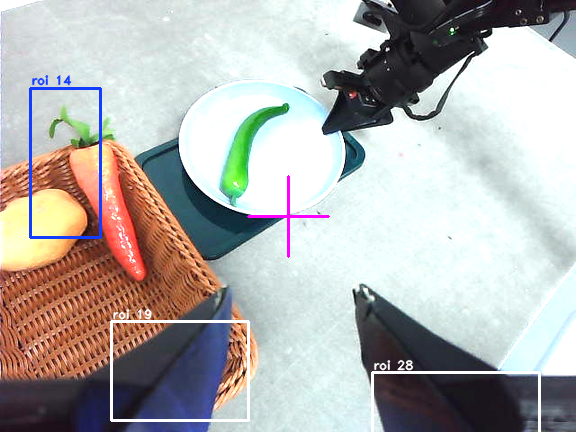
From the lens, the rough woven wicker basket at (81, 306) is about 38.3 centimeters away.
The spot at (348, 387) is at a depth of 39.6 centimeters.
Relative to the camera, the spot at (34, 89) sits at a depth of 52.6 centimeters.
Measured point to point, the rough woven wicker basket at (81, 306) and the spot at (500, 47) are 77.4 centimeters apart.
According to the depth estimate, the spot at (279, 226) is 47.8 centimeters from the camera.
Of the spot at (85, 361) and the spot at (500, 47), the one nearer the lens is the spot at (85, 361).
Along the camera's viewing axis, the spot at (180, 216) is 46.0 centimeters out.
